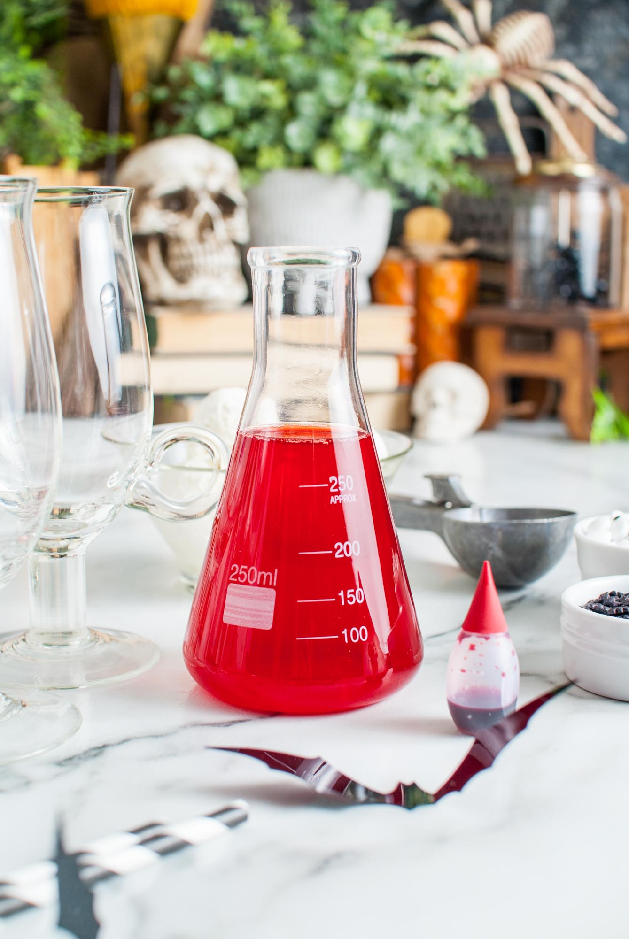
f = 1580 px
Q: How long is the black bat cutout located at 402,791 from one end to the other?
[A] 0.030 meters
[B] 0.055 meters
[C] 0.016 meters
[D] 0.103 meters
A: [D] 0.103 meters
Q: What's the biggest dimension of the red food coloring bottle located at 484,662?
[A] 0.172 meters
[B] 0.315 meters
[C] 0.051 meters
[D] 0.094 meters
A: [C] 0.051 meters
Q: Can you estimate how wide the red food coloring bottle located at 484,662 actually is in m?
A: 0.021 meters
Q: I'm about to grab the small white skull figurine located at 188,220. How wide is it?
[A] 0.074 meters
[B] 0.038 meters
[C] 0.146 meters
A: [A] 0.074 meters
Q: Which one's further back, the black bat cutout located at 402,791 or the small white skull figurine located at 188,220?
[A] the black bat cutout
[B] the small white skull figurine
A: [B] the small white skull figurine
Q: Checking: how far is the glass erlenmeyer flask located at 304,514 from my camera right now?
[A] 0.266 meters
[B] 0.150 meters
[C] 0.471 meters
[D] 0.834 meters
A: [C] 0.471 meters
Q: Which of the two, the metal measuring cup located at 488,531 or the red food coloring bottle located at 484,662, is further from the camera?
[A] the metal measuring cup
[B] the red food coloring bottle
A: [A] the metal measuring cup
